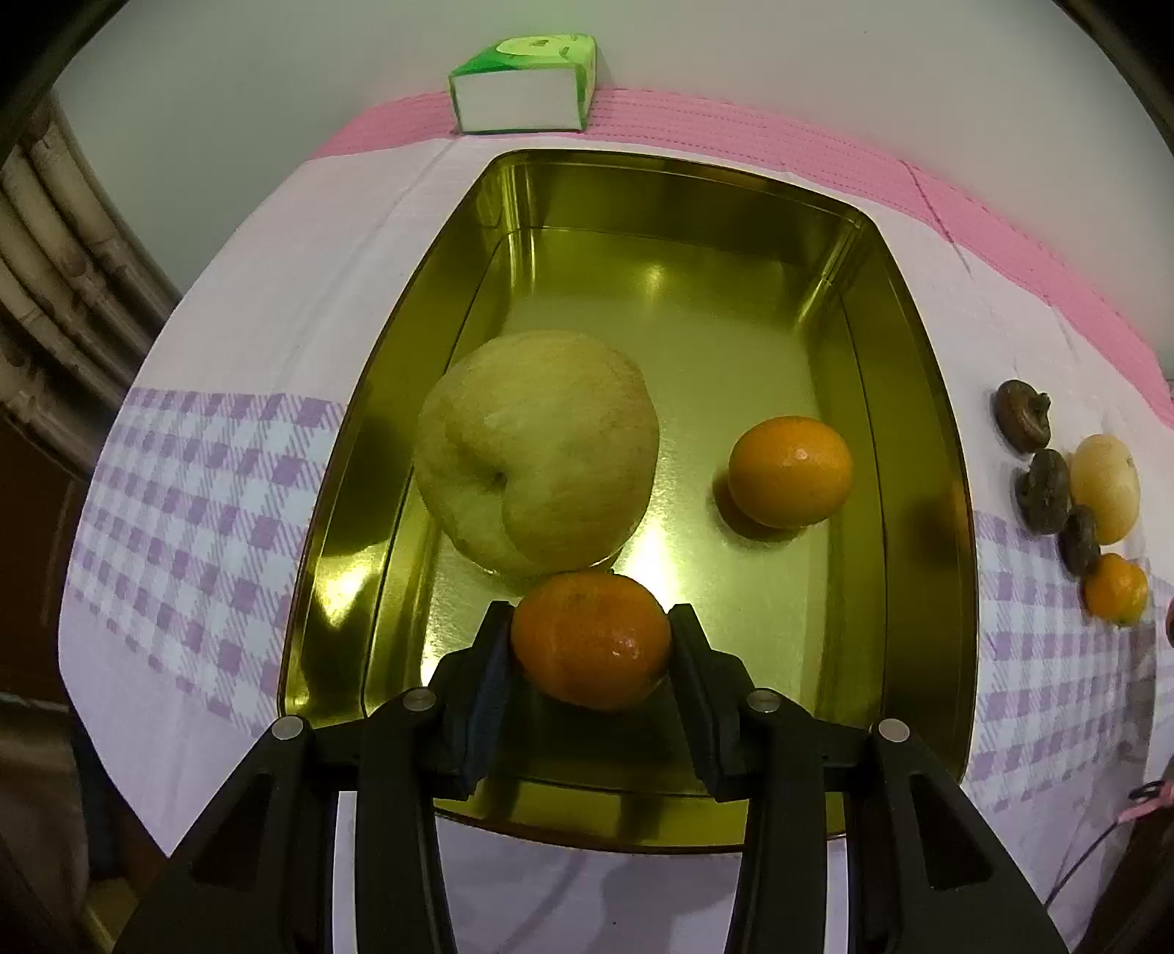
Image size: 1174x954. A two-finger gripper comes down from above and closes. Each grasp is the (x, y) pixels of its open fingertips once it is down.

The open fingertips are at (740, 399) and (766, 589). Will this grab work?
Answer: Yes

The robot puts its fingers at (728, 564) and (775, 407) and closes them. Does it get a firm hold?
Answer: Yes

